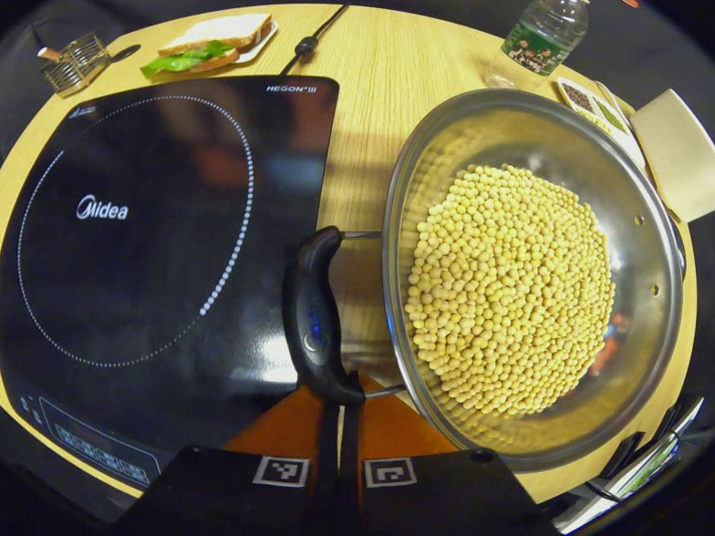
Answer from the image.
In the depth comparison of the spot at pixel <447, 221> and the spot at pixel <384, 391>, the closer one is the spot at pixel <384, 391>.
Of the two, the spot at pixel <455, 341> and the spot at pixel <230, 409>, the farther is the spot at pixel <455, 341>.
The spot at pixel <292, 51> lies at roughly two hundred six millimetres from the camera.
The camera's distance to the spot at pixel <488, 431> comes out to one hundred thirty-six millimetres.
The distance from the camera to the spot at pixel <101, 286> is one hundred millimetres.
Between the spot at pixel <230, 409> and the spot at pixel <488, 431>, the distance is one hundred forty-five millimetres.
